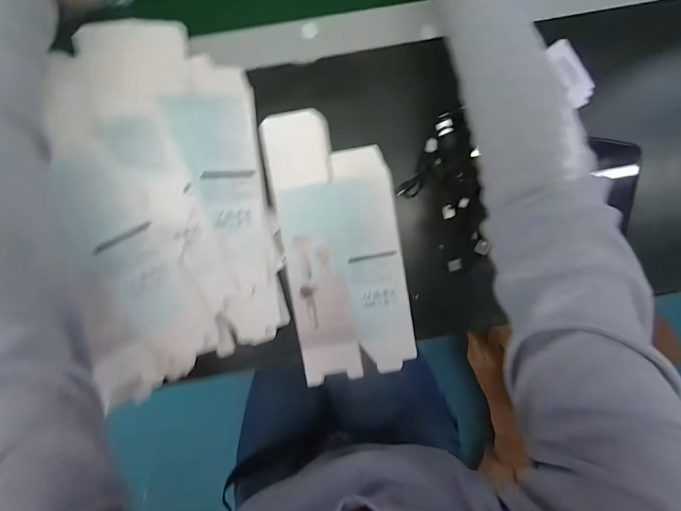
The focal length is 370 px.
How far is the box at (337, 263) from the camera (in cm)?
37.5
